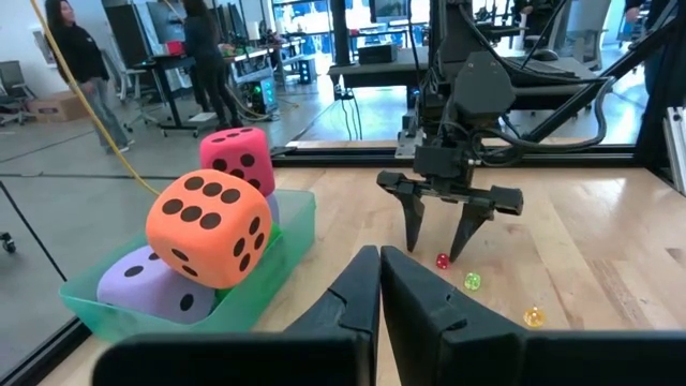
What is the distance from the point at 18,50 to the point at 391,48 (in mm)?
6357

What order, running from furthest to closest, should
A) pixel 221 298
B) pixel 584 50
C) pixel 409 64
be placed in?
pixel 584 50
pixel 409 64
pixel 221 298

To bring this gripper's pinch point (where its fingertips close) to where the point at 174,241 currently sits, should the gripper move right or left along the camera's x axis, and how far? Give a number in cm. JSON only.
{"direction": "left", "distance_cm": 14.6}

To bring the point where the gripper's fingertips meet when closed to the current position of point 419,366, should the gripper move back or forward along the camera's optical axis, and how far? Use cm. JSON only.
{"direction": "back", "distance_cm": 4.2}

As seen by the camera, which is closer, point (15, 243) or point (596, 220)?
point (596, 220)

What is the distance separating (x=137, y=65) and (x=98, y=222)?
1.981 metres

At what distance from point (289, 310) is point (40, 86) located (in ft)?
22.265

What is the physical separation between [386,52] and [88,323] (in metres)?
1.006

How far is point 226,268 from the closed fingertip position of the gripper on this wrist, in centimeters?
20.9

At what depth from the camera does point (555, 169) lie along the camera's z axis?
0.645 meters

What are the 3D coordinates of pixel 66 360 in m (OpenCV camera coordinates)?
(-0.283, 0.167, 0.349)

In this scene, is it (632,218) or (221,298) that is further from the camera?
(632,218)

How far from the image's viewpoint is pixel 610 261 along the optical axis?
410 millimetres

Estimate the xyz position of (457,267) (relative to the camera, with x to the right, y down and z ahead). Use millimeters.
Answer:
(137, 87, 426)

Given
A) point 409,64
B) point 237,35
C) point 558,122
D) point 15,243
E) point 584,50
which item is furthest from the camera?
point 237,35

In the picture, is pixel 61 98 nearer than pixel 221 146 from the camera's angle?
No

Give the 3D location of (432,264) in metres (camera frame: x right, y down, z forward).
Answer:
(0.109, 0.085, 0.436)

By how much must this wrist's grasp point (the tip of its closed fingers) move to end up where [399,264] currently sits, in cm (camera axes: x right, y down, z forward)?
(0.4, -0.2, -2.0)

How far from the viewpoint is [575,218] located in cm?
49.7

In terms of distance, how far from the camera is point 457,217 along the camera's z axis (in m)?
0.530

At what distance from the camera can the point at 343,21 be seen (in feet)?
3.517

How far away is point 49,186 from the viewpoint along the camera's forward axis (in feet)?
9.987

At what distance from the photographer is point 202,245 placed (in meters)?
0.266

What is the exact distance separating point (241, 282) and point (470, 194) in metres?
0.281

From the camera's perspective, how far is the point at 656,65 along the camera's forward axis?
598 mm

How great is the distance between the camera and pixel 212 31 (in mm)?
3399

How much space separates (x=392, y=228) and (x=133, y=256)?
1.089ft
